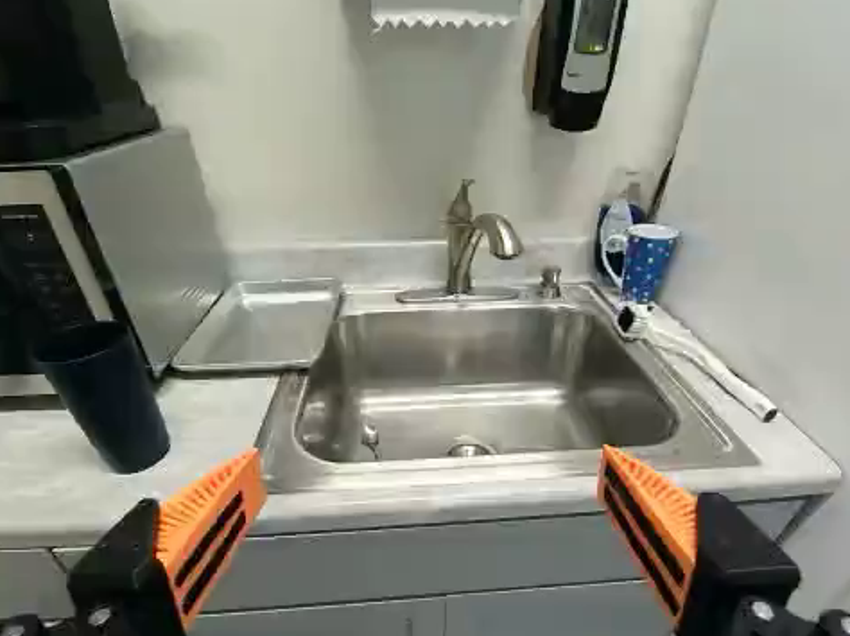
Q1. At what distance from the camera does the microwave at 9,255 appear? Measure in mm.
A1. It's about 482 mm away.

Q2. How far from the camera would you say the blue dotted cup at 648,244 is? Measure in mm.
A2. It's 813 mm away.

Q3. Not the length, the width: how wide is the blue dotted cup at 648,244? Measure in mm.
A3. Close to 132 mm.

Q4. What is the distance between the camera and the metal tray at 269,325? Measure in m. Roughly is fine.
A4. 0.81 m or so.

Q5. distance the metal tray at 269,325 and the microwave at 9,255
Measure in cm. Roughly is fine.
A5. Close to 38 cm.

